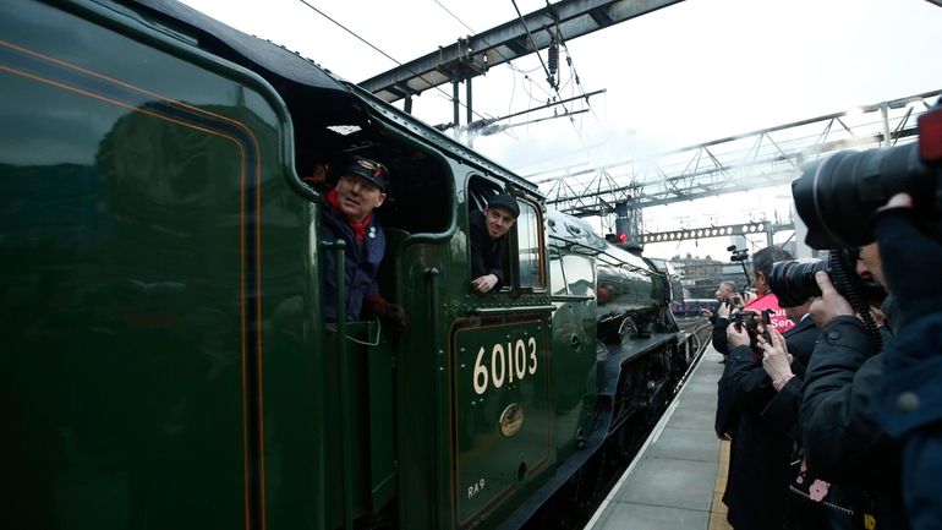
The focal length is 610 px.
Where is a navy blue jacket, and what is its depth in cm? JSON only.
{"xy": [352, 263], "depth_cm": 284.7}
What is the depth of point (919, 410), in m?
1.319
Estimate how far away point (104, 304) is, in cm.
175.1
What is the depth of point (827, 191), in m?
1.563
